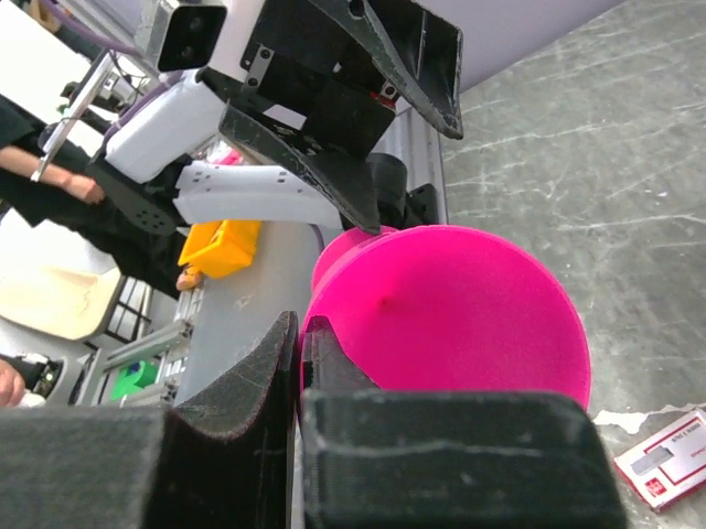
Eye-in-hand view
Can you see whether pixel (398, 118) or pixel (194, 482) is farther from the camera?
pixel (398, 118)

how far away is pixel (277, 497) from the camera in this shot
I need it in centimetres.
6.8

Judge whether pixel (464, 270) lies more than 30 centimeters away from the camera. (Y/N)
N

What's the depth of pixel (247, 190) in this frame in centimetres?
52.1

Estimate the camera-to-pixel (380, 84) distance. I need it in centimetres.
30.1

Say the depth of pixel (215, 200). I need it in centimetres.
53.2

